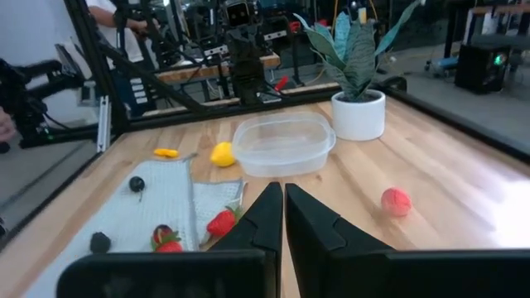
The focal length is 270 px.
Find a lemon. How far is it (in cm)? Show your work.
Position in the image: (221, 157)
Edge pixels: (218, 144), (224, 166)
Size in the image = sqrt((224 - 218)**2 + (166 - 144)**2) = 23 px
Actual size ~ 4.0 cm
Distance = focal length * actual size / size in the image = 270 * 4.0 / 23 = 47.0 cm
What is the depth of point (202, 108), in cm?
73.6
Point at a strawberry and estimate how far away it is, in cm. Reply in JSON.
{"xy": [224, 223], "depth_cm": 30.5}
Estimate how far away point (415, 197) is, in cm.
33.6
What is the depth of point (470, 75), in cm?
291.4
